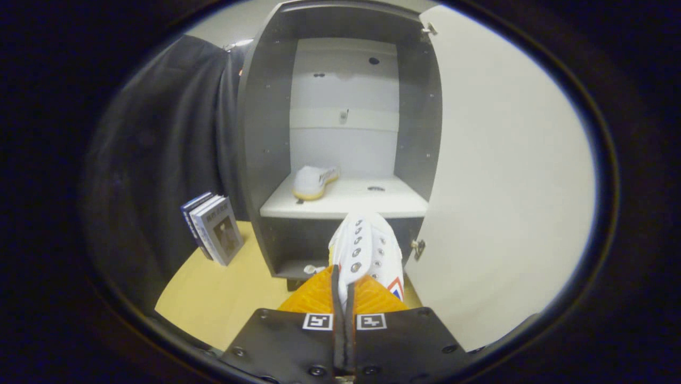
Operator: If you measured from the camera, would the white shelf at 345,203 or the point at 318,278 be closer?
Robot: The point at 318,278 is the nearer one.
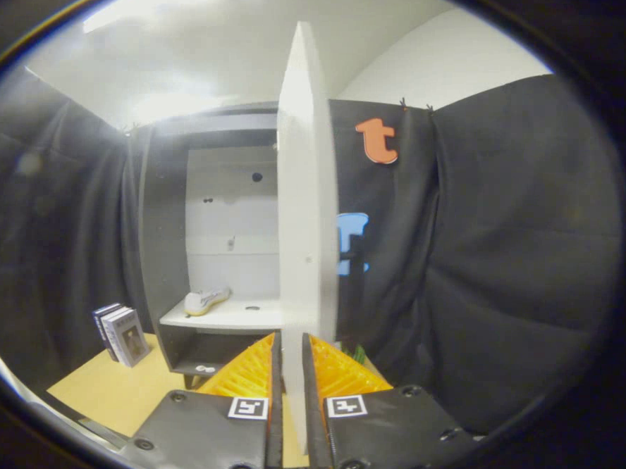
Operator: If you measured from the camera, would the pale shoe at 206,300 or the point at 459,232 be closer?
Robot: The pale shoe at 206,300 is the nearer one.
